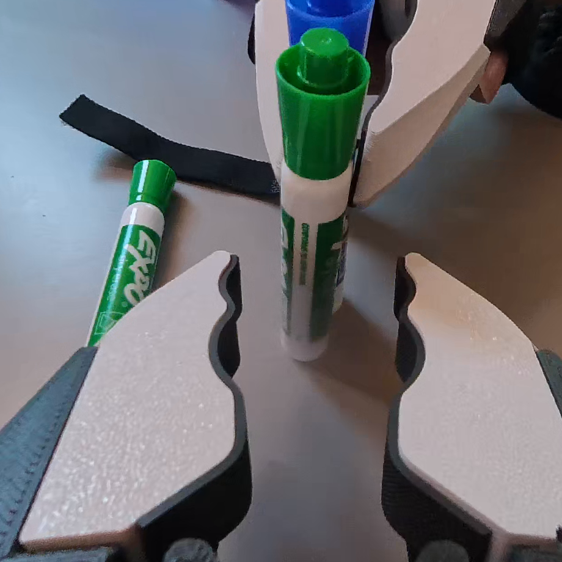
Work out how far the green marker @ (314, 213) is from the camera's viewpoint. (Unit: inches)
4.6 inches
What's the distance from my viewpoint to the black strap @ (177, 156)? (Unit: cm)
24.5 centimetres
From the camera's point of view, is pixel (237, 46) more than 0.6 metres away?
nope
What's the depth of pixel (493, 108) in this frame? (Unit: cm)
27.1 centimetres
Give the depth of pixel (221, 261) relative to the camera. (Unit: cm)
12.1 centimetres
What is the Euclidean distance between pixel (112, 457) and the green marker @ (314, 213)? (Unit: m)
0.069 metres
